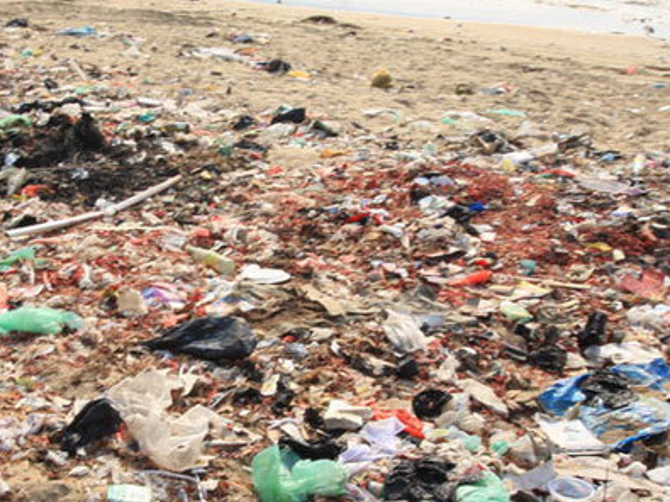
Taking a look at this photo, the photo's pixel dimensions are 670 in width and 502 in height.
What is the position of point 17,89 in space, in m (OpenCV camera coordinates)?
(-3.21, -1.65, 7.38)

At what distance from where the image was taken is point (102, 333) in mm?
3885

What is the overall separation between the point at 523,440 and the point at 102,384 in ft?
6.09

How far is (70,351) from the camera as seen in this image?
12.1ft

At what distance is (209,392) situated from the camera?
351 cm

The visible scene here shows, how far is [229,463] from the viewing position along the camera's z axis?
3.09 meters

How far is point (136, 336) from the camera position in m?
3.89

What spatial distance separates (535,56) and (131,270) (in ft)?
26.4

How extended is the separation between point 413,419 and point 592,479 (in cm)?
72

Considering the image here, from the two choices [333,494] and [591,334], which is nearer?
[333,494]

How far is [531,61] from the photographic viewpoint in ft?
35.2

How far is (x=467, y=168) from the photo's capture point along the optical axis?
6.57 meters

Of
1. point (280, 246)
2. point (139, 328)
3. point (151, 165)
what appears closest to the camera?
point (139, 328)

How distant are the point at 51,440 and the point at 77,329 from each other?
928 millimetres

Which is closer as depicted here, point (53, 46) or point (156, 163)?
point (156, 163)

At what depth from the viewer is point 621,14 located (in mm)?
15905

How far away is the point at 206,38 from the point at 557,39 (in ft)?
18.3

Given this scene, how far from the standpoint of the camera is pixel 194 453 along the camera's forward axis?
3.03 m

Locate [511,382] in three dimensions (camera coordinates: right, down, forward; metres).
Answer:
(0.81, 0.64, 3.92)

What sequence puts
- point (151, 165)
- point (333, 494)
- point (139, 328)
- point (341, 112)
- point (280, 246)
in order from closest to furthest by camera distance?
point (333, 494)
point (139, 328)
point (280, 246)
point (151, 165)
point (341, 112)

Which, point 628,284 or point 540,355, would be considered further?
point 628,284

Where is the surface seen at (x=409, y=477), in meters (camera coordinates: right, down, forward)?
(0.27, 0.88, 3.07)

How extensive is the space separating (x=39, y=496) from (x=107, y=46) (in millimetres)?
7915
